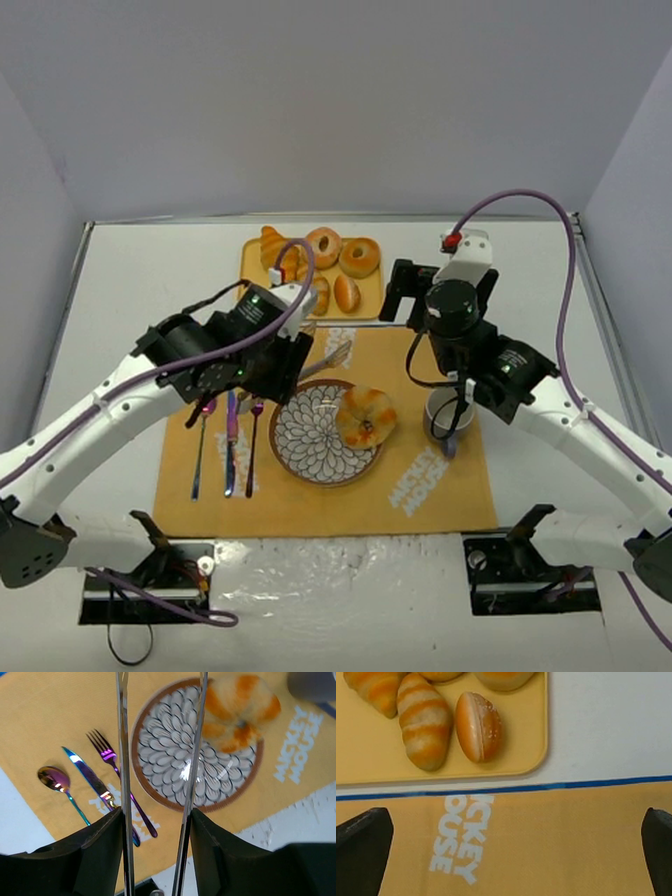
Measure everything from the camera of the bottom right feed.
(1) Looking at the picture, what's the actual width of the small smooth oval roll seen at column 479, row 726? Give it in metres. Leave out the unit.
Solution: 0.049
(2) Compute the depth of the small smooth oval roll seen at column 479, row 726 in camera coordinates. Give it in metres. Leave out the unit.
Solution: 0.436
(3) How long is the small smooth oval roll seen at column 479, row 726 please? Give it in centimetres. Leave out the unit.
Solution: 7.5
